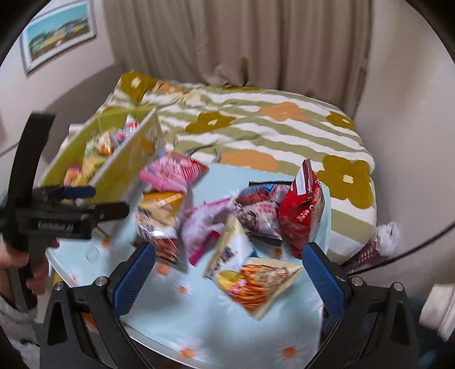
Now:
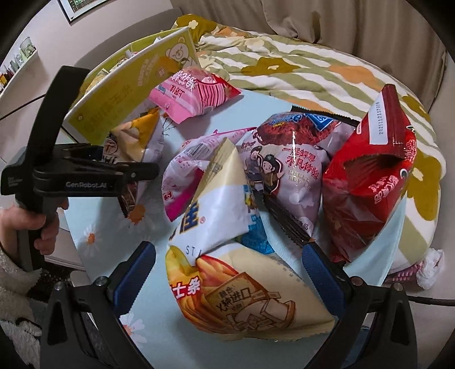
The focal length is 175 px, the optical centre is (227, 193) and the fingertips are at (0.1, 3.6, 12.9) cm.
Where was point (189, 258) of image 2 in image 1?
[236, 270]
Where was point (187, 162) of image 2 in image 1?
[207, 228]
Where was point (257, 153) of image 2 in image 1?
[242, 213]
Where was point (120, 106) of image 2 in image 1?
[119, 186]
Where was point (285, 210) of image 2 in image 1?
[264, 234]
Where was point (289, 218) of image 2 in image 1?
[267, 236]
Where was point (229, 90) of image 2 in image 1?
[200, 168]
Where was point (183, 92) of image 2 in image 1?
[174, 176]
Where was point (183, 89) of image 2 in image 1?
[173, 173]
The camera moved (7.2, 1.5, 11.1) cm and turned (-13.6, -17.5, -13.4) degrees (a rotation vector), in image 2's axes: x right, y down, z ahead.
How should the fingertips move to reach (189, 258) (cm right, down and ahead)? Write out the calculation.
Same point in image 1: (236, 270)
Lens distortion: small
With the camera's turn undone = (236, 270) rotated by (13.6, 17.5, 13.4) degrees = (276, 233)
Parallax in x = 276 - 189 = 87 px
Pixels from centre = 276 - 227 = 49 px
Depth = (focal length × move right - pixels from centre × move ahead) / parallax = (175 × 7.2 - 49 × 11.1) / 87 = (1260 - 543.9) / 87 = 716.1 / 87 = 8.2 cm
Right of the camera ≈ -1.9 cm
Down from the camera ≈ 3.3 cm
Offset = (right, down, depth) - fingertips = (-1.9, 3.3, 8.2) - (0.1, 3.6, 12.9) = (-2.0, -0.3, -4.7) cm
Between the fingers? maybe
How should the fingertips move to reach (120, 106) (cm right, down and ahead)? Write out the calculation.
Same point in image 1: (119, 186)
Lens distortion: too large to triangulate
Estimated depth ≈ 21.5 cm
Right of the camera ≈ -17.3 cm
Down from the camera ≈ -13.9 cm
Offset = (right, down, depth) - fingertips = (-17.3, -13.9, 21.5) - (0.1, 3.6, 12.9) = (-17.4, -17.5, 8.6) cm
Between the fingers? no
